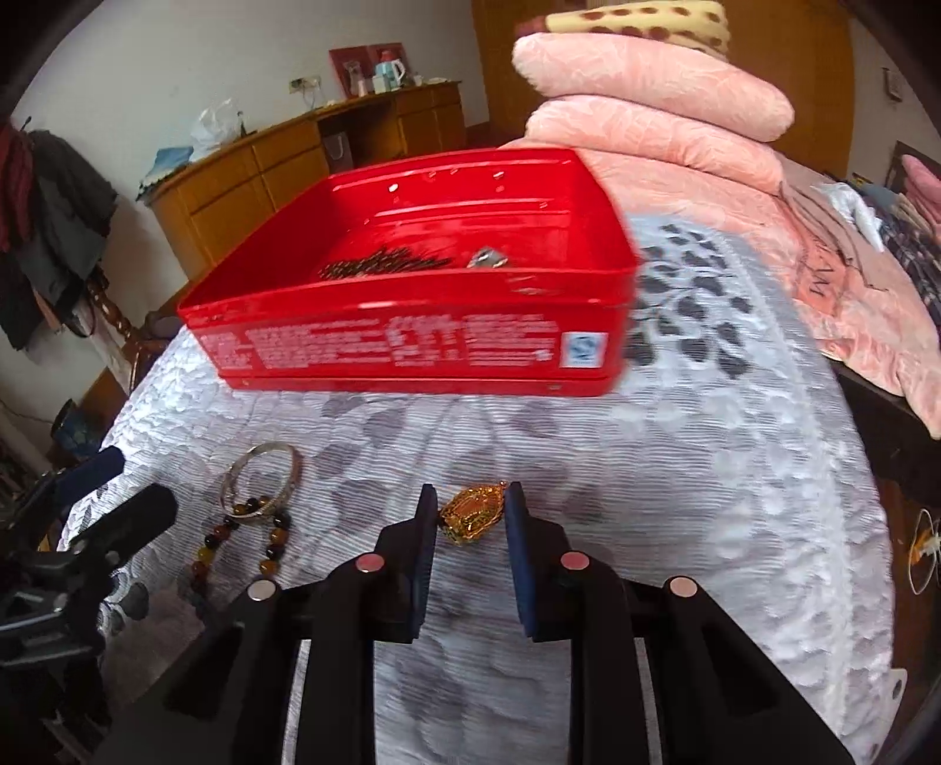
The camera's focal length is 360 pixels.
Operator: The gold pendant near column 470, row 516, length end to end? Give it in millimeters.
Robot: 28 mm.
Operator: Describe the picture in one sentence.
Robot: A black gripper closes around a small gold ornament on a grey leaf-patterned bed cover, with a bangle, a beaded bracelet and an open red container nearby in a bedroom.
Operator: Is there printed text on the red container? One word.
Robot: Yes
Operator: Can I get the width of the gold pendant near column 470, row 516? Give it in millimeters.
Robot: 16 mm.
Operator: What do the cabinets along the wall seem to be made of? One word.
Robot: Wood
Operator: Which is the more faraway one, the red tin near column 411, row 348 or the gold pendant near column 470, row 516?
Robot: The red tin.
